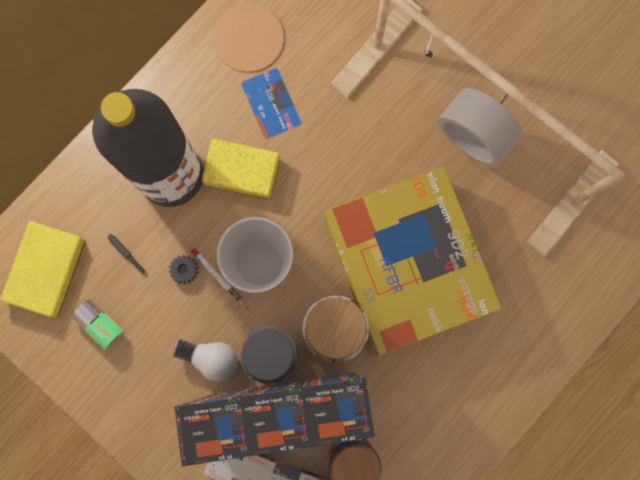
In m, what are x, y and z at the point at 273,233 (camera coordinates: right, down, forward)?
(-0.058, -0.008, 1.079)

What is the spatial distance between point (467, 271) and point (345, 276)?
0.526 ft

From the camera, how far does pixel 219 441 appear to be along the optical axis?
0.808 m

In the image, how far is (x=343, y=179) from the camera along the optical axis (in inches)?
45.39

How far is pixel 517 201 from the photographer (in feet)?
3.771

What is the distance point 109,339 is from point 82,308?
53mm

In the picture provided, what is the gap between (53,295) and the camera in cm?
110.1

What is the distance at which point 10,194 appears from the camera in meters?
1.713

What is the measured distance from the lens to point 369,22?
3.880ft

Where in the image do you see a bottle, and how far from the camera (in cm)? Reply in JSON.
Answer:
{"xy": [147, 146], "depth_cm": 89.7}

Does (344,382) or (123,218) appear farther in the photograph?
(123,218)

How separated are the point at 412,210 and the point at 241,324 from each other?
0.870 feet

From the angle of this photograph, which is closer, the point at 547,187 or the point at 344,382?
the point at 344,382

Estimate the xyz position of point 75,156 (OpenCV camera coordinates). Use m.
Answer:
(-0.325, -0.111, 1.157)

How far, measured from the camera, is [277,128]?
1.161m

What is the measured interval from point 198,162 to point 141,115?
9.22 inches

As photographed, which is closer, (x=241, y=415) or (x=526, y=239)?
(x=241, y=415)

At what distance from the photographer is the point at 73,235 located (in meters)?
1.113
